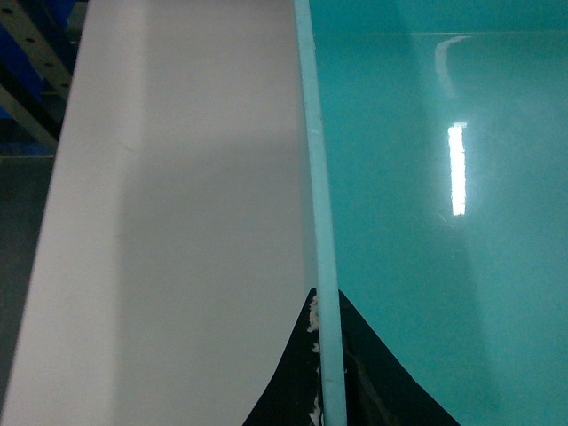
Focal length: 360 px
Input: What depth does the camera see pixel [406, 206] at? Reply in plain English.
Output: As far as I can tell, pixel [406, 206] is 176 millimeters from the camera.
Input: camera-to-pixel [125, 261] minus camera-to-pixel [363, 74]? Reply in plain English.
Output: Along the optical axis, pixel [125, 261] is offset behind pixel [363, 74] by 54 millimeters.
Input: Estimate the distance from the camera to pixel [202, 165]. Reply in plain English.
Output: In camera coordinates, pixel [202, 165] has a depth of 267 millimeters.
Input: is pixel [150, 29] nearer to camera compared to pixel [197, 168]
Output: No.
Input: Say the depth of pixel [546, 89]. Reply in plain English.
Output: The camera's distance to pixel [546, 89] comes out to 200 millimeters.
Input: Based on this photo, what's the distance between pixel [546, 89] and pixel [197, 168]? Reply in plain English.
Output: From pixel [546, 89] to pixel [197, 168] it is 226 millimeters.
